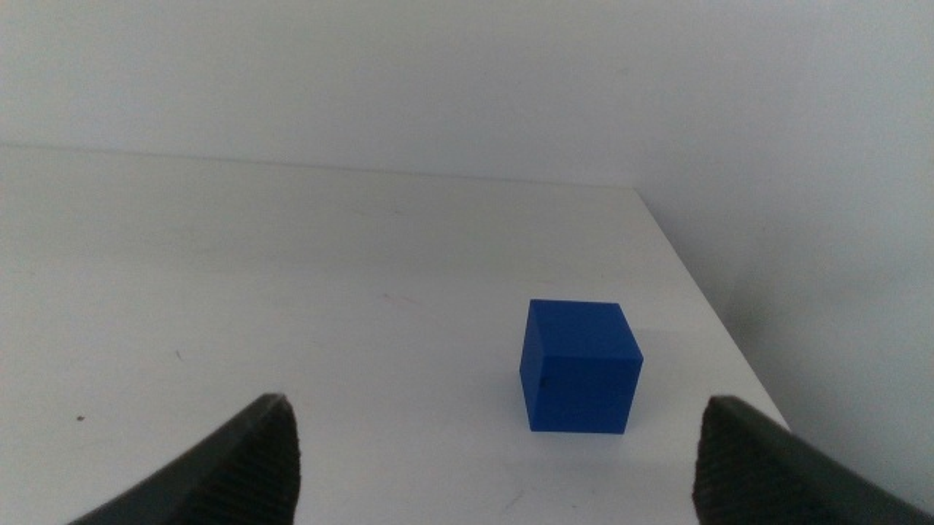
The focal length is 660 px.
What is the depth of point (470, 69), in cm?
58.9
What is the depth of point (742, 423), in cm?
10.2
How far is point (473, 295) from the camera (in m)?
0.455
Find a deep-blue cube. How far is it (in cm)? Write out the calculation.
Pixel: (581, 356)
Endpoints: (578, 431), (584, 302)
Span in the image = √((584 − 578)² + (431 − 302)²) = 129 px
Real span ≈ 6.8 cm
Distance = focal length × real span ÷ span in the image = 660 × 6.8 ÷ 129 = 34.8 cm
